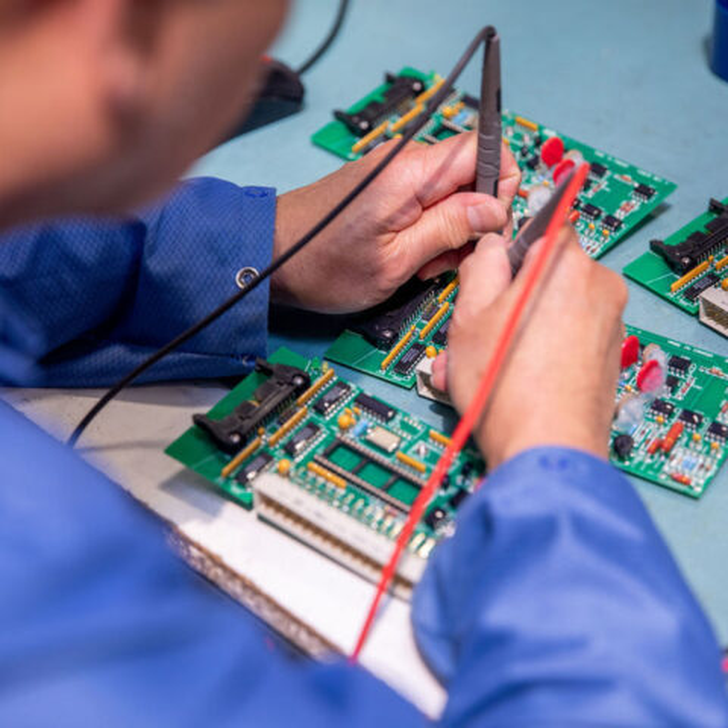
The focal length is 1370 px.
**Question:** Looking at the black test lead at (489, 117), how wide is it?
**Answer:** about 1.4 centimeters

